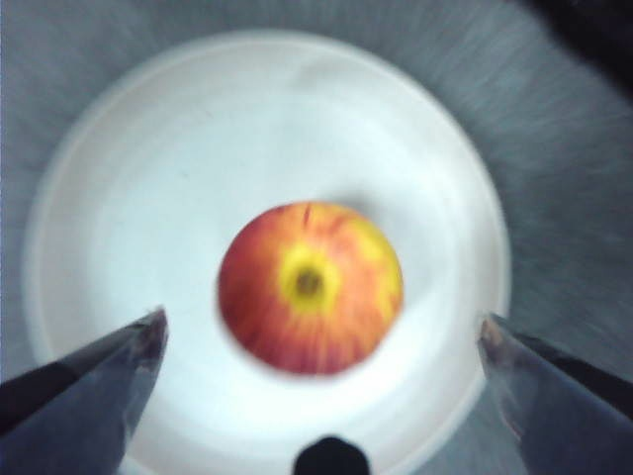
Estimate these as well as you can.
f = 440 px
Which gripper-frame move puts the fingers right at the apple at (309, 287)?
5 mm to the left; 3 mm up; 16 mm forward
